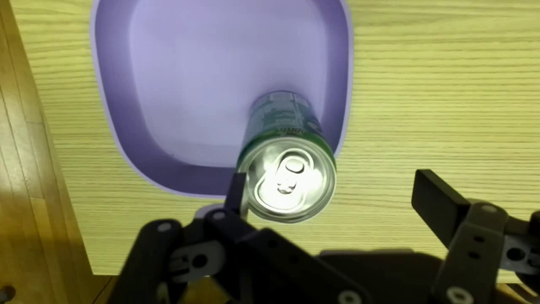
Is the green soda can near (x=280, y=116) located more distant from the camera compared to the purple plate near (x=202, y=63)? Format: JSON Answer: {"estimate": false}
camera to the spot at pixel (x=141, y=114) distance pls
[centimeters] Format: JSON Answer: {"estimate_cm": 26.2}
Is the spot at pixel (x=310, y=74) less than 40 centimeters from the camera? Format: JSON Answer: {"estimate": true}
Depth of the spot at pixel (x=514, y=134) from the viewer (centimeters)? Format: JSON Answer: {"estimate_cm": 26.6}
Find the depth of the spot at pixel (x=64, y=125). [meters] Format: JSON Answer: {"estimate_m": 0.273}
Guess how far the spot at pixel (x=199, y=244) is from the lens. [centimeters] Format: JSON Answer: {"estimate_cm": 10.2}
